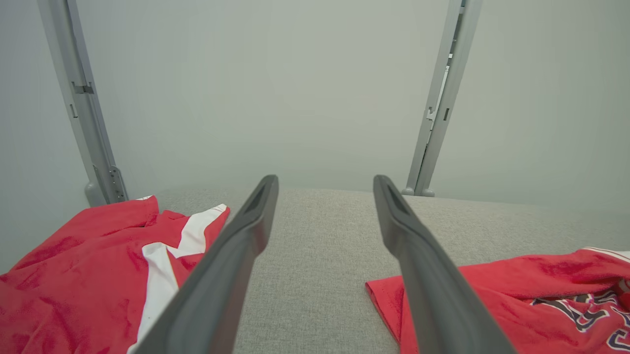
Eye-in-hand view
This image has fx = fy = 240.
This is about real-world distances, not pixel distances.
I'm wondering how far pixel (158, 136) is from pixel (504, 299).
~87.3 centimeters
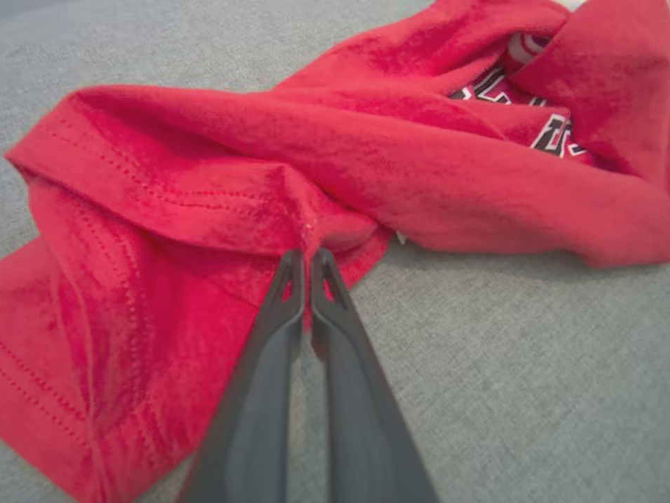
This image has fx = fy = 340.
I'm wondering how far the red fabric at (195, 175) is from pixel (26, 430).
~8.9 centimeters
